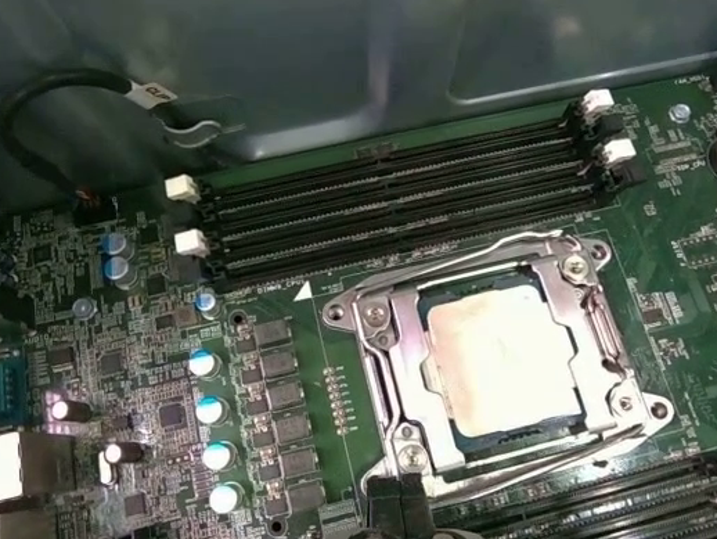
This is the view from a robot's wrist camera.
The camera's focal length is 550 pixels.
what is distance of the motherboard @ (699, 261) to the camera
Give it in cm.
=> 19.1
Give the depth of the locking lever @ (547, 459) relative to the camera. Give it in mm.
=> 167
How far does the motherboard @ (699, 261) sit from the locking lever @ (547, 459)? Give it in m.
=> 0.091
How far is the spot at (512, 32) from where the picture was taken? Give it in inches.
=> 6.8
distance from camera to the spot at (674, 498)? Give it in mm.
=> 164
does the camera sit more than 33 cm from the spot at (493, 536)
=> No
